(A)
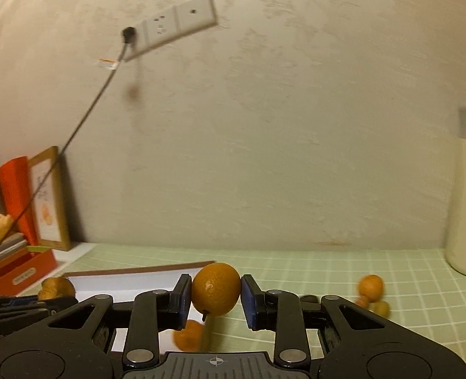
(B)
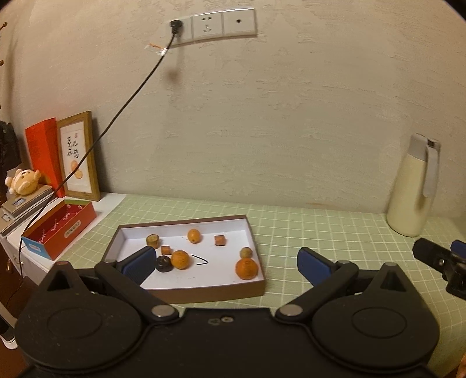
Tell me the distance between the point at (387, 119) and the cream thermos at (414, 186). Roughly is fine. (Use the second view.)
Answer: 0.20 meters.
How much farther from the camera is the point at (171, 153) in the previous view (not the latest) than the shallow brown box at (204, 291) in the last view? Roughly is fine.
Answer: 0.24 meters.
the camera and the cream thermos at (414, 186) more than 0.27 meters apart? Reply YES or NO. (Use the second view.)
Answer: YES.
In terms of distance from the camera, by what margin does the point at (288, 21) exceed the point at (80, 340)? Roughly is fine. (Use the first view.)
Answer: 0.36 meters.
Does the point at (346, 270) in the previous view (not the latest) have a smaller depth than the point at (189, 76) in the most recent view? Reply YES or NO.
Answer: YES.
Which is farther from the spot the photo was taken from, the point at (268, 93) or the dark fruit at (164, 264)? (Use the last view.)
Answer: The point at (268, 93).
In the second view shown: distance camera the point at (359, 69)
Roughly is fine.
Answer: 0.41 meters.
